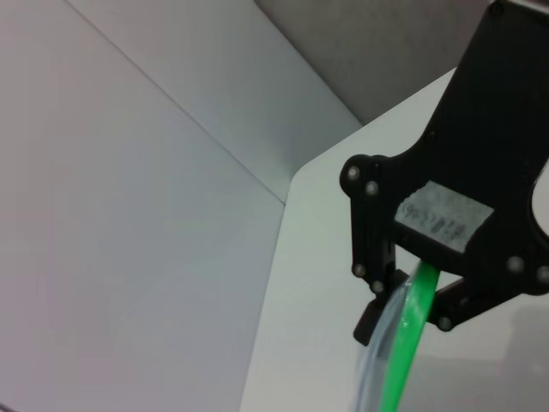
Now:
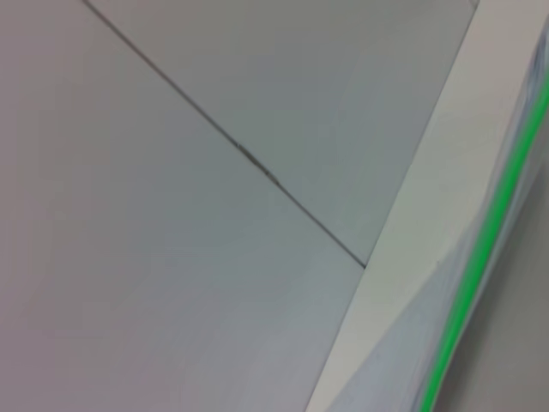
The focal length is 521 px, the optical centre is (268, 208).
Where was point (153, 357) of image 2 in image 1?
out of view
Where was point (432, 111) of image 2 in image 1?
[255, 312]
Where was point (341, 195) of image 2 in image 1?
out of view
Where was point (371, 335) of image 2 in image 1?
out of view
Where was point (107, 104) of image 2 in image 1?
out of view
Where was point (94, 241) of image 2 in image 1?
out of view
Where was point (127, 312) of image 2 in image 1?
out of view
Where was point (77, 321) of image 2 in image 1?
out of view
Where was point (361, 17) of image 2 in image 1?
[170, 242]
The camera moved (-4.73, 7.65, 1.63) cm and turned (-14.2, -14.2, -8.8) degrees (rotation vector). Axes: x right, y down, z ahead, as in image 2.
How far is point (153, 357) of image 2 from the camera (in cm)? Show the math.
Same point in image 1: out of view, so can't triangulate
Depth: about 35.5 cm
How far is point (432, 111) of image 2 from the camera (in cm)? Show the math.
Same point in image 1: (255, 312)
Lens distortion: small
Without the rotation = (255, 312) rotated by (14.2, 14.2, 8.8) degrees = (379, 189)
Shift in y = 189 - 111 = 78 px
Pixels from centre = 189 - 208 = -19 px
Depth = (focal length * move down - pixels from centre * move ahead) / shift = (521 * 7.65 - (-19) * 1.63) / 78 = (3985.65 - (-30.97)) / 78 = 4016.62 / 78 = 51.5 cm
